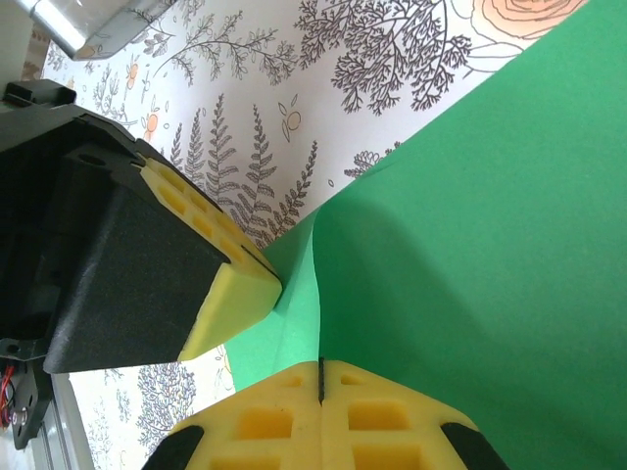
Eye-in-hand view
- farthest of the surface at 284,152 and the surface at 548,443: The surface at 284,152
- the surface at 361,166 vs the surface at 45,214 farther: The surface at 361,166
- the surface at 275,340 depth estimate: 14.2cm
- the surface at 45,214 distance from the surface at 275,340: 8.4cm
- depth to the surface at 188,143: 20.1cm
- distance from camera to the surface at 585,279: 8.2cm
